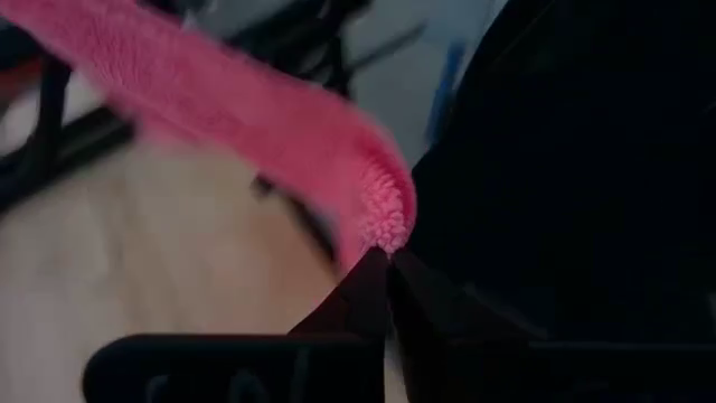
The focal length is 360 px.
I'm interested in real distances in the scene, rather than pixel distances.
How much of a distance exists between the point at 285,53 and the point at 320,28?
0.066m

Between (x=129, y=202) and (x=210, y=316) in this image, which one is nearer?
(x=210, y=316)

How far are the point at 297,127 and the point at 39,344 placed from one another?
1.385 ft

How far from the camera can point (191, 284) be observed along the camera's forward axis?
38.6cm

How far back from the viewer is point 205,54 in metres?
0.143

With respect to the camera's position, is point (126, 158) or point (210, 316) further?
point (126, 158)

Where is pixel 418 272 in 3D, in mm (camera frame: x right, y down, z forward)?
(14, 16, 86)

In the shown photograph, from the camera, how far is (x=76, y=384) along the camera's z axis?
350mm

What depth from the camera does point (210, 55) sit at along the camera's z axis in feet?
0.468

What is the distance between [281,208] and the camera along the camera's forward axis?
0.419m

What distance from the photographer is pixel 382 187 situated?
130 millimetres

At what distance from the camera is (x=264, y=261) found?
0.392 meters

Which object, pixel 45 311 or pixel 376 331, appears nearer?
pixel 376 331

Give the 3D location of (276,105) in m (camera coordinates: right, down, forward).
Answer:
(-0.033, -0.039, 0.143)

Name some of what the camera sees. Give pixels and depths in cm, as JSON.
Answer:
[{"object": "pink microfiber towel", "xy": [257, 123], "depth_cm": 14.3}]

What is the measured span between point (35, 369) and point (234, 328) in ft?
0.670

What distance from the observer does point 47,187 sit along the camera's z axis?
46.3cm

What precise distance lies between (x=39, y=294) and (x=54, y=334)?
5.4cm
